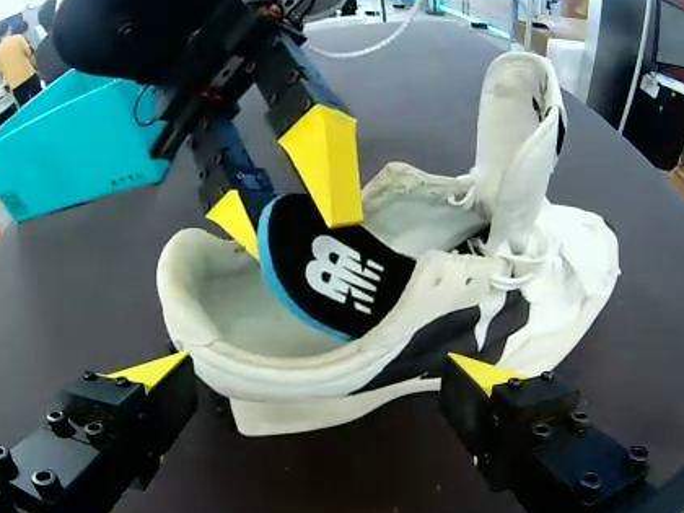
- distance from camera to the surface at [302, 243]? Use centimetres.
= 11.6
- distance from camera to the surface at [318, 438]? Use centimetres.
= 18.3
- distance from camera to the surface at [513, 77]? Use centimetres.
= 12.2
